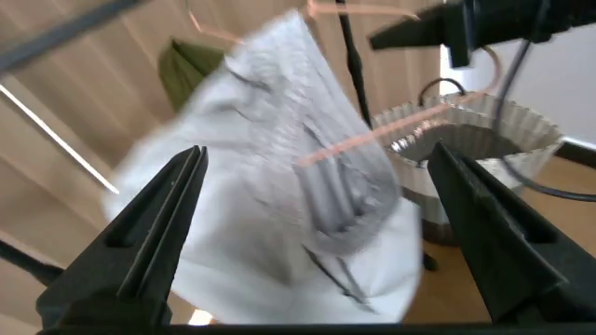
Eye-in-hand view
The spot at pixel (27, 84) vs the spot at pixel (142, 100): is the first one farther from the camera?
no
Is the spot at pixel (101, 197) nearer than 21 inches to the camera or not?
no
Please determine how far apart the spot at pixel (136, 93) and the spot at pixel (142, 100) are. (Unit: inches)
about 0.8 inches
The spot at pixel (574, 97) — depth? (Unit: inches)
about 43.8 inches
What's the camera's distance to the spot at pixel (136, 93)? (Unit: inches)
about 29.1 inches
